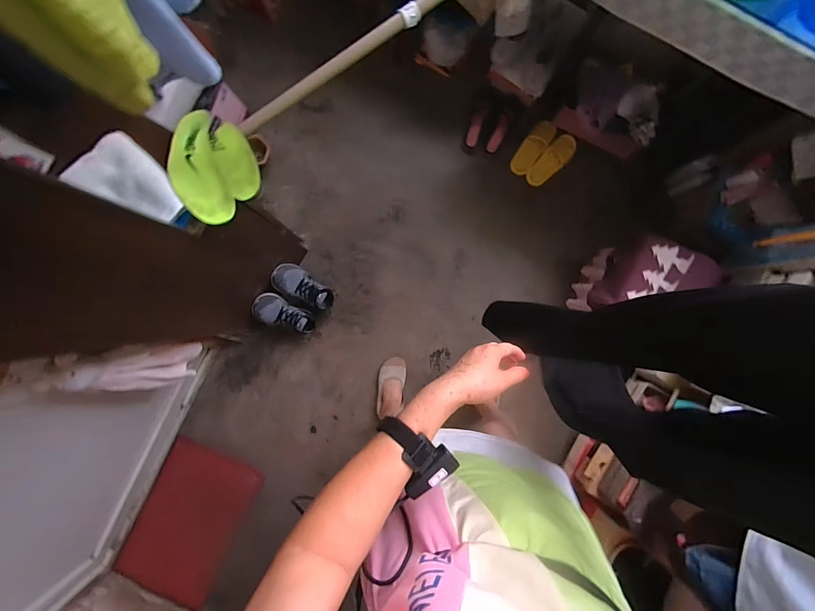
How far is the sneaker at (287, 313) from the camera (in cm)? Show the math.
Opposite edges: (253, 300), (313, 331)
Actual size parallel to the image plane: about 22.6 cm
Size in the image = sqrt((313 - 253)^2 + (331 - 300)^2) = 68 px
Focal length: about 350 px
Depth = focal length * actual size / size in the image = 350 * 22.6 / 68 = 116.3 cm
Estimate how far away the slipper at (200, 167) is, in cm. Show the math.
Opposite edges: (188, 113), (218, 225)
Actual size parallel to the image plane: about 21.7 cm
Size in the image = sqrt((218 - 188)^2 + (225 - 113)^2) = 116 px
Depth = focal length * actual size / size in the image = 350 * 21.7 / 116 = 65.5 cm
